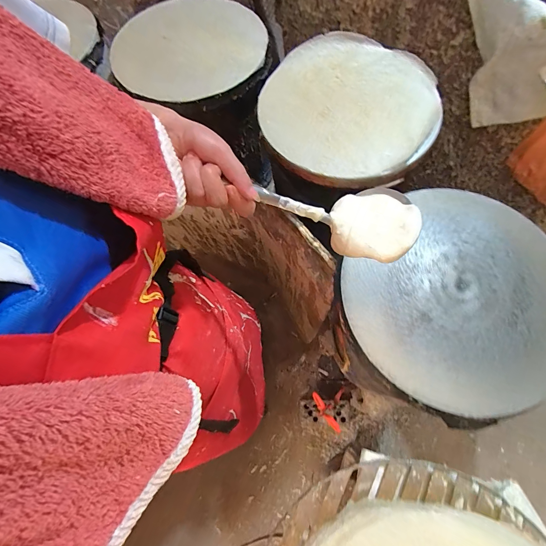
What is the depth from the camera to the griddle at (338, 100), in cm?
66.0
